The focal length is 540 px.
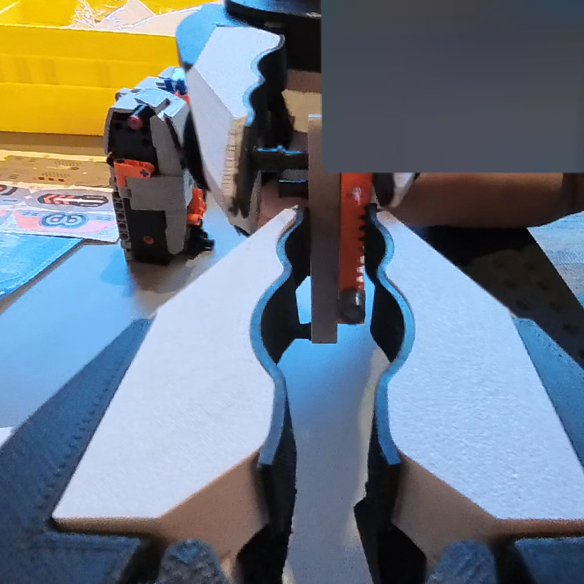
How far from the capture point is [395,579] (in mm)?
229

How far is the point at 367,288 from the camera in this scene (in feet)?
0.929

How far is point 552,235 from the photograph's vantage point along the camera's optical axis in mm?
1714

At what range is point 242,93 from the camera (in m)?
0.148

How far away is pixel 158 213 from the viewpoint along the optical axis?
14.27 inches

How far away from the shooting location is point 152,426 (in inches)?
3.11

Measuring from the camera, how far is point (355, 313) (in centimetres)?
15.0

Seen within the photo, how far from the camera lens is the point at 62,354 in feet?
1.065

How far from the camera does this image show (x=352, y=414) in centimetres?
29.4

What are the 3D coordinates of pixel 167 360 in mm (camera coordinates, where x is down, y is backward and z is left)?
(11, -89, 19)
